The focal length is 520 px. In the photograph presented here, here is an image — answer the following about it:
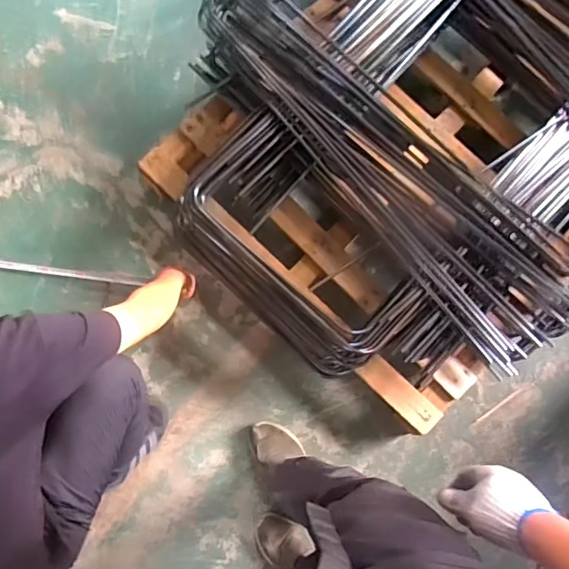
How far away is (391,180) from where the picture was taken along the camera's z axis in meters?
1.28

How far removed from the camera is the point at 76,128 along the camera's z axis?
4.948 feet

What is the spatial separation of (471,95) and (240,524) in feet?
4.21

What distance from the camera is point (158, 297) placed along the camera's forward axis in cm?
114.1

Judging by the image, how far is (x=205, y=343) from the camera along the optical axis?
1.42m

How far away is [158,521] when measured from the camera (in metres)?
1.30

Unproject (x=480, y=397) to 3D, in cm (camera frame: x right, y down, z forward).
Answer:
(52.6, 31.6, 140.2)

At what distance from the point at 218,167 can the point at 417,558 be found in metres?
0.98

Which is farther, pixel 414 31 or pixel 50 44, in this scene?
pixel 50 44

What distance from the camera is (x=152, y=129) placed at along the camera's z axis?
1.52 m

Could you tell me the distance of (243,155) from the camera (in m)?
1.27

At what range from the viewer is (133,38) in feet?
5.06

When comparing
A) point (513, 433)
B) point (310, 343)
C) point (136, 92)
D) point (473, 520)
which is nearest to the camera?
point (473, 520)

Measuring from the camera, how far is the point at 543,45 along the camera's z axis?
4.371 feet

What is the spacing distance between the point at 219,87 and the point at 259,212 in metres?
0.32

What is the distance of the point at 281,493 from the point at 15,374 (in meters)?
0.72

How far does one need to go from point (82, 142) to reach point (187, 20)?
1.491 ft

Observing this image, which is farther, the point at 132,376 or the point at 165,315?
the point at 165,315

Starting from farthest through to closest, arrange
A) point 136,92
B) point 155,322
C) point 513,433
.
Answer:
point 136,92
point 513,433
point 155,322

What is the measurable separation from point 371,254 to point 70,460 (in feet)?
3.15

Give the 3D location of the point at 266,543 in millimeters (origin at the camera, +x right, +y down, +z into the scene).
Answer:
(-49, 670, 1259)

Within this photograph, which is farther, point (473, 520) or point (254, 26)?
point (254, 26)

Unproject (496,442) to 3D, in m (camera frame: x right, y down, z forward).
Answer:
(0.562, 0.432, 1.376)
